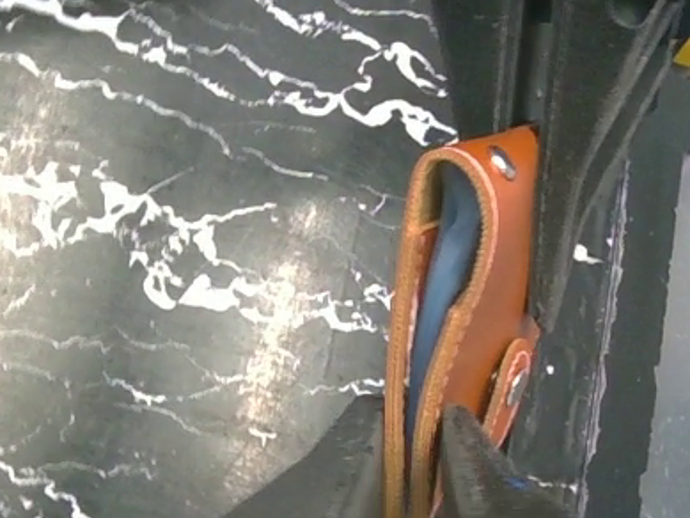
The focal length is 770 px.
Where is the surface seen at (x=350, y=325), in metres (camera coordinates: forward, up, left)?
(0.469, -0.041, -0.004)

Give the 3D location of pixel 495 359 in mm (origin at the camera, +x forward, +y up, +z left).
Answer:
(154, -20, -31)

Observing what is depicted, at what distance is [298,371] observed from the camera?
0.451 m

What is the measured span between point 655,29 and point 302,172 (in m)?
0.345

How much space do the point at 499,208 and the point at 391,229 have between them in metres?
0.355

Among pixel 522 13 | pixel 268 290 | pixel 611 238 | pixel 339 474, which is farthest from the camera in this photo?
pixel 611 238

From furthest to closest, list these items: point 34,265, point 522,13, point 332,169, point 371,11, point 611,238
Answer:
point 611,238
point 371,11
point 332,169
point 34,265
point 522,13

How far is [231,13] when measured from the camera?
482 mm

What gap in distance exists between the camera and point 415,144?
51.3 cm

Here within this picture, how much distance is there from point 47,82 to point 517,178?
353 millimetres

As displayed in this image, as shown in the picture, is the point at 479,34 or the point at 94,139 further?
the point at 94,139

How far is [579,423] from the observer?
519 mm

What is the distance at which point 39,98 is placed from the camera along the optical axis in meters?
0.430

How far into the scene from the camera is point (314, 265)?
0.468m

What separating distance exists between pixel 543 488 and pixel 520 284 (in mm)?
381

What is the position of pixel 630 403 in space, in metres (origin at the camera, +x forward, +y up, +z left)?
(0.535, -0.105, -0.208)

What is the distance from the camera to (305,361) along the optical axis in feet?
1.489

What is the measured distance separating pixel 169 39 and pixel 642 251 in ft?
1.191

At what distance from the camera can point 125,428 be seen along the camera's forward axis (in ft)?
1.344

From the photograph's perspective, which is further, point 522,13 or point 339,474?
point 522,13

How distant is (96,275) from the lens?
42.2 centimetres

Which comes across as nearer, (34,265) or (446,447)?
(446,447)

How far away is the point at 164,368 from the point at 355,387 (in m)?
0.113
